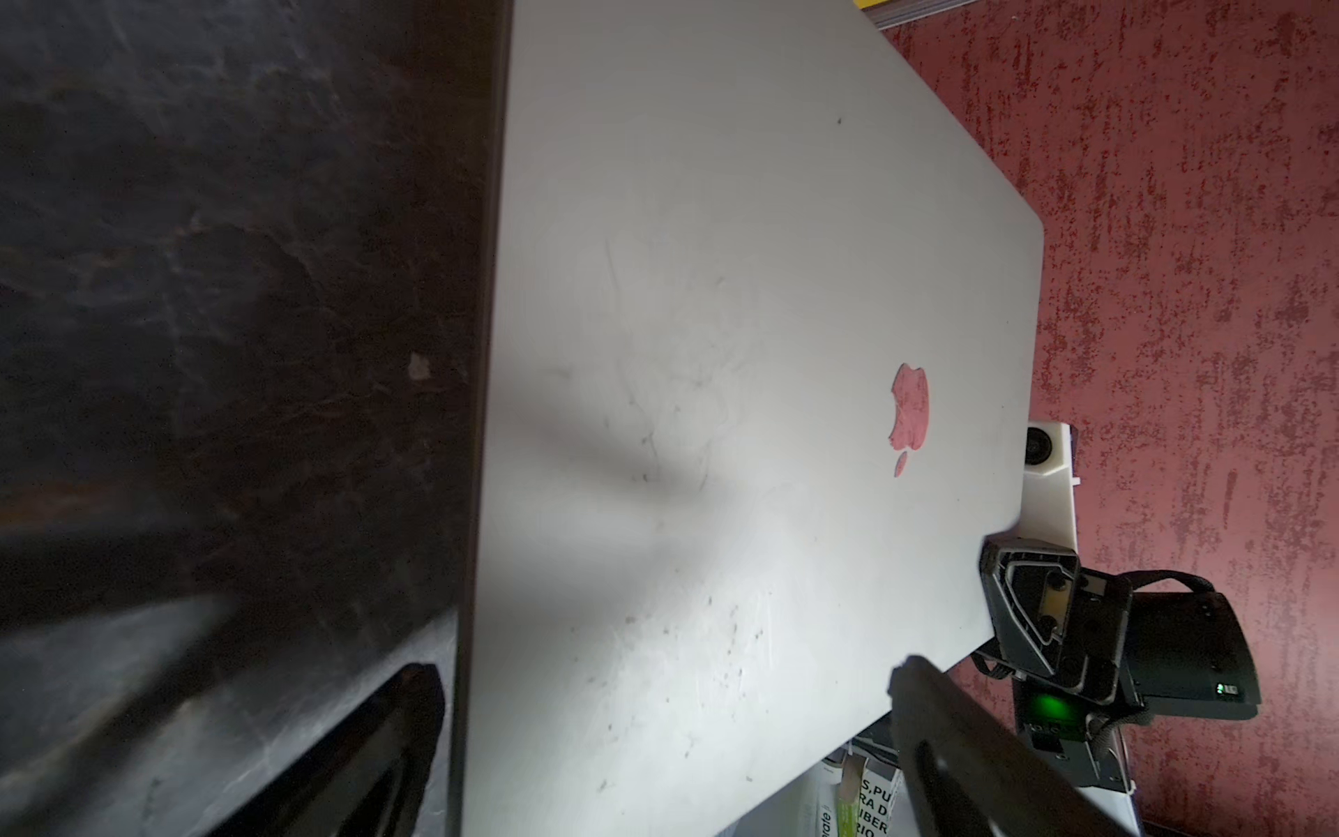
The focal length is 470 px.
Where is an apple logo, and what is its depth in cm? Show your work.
Position in the image: (910, 417)
Edge pixels: (907, 466), (912, 367)
Span in the image = √((912 − 907)² + (466 − 367)²) = 99 px
Physical span ≈ 3.8 cm
Distance from the camera = focal length × physical span / span in the image = 470 × 3.8 / 99 = 18.0 cm
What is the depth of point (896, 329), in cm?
18.0
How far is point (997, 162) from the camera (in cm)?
64.6
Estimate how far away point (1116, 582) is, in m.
0.26
